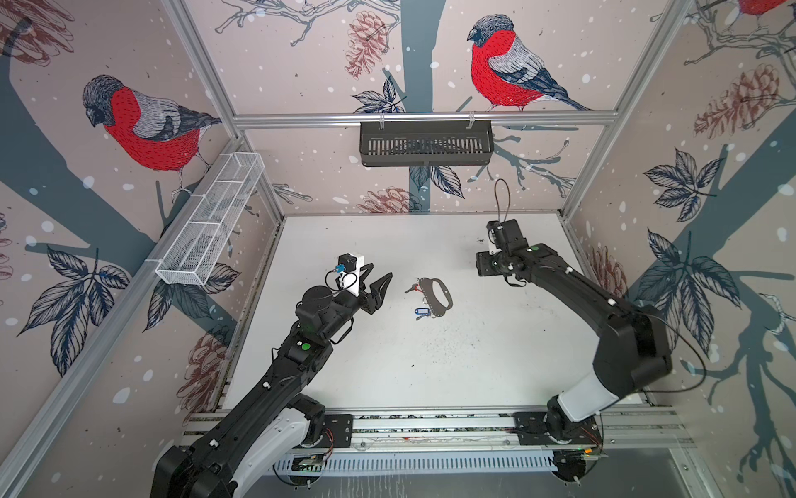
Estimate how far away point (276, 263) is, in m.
1.11
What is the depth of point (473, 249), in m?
1.13
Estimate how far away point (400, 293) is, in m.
1.01
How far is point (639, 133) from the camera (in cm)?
97.1
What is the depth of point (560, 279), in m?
0.56
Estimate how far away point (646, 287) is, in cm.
84.7
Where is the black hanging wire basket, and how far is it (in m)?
(405, 143), 1.107 m
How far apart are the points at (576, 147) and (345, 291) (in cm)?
93.6
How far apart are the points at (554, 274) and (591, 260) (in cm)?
67.1
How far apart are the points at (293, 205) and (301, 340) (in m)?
0.81
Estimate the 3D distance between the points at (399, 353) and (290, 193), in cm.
77.0
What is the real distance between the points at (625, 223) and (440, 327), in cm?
65.2
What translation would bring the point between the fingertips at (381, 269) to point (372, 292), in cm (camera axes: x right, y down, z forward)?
-1.3, 4.2, -7.2
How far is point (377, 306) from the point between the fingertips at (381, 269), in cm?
9.6
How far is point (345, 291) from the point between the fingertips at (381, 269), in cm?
11.1
